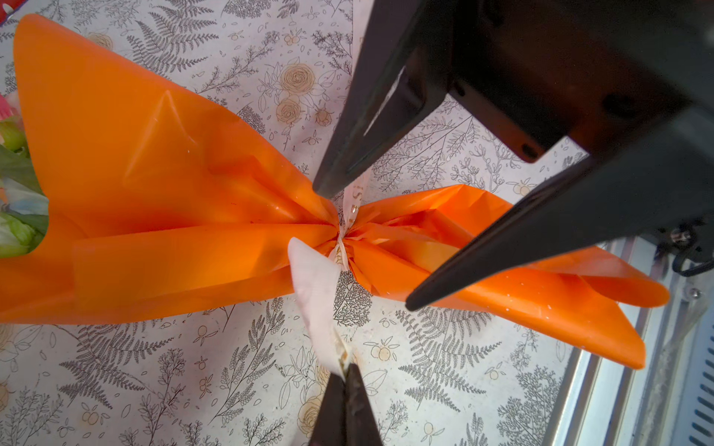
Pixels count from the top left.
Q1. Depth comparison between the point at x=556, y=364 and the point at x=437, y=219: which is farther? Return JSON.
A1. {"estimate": "point at x=556, y=364"}

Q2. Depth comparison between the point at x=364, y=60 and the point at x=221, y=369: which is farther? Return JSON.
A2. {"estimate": "point at x=221, y=369"}

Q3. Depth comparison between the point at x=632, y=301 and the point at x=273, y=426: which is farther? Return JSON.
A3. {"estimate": "point at x=273, y=426"}

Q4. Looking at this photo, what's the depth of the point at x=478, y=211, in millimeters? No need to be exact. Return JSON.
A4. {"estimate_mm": 194}

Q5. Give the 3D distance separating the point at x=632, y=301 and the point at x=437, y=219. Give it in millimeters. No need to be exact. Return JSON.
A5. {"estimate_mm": 108}

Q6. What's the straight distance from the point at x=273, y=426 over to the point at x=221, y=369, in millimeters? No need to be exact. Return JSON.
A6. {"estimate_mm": 64}

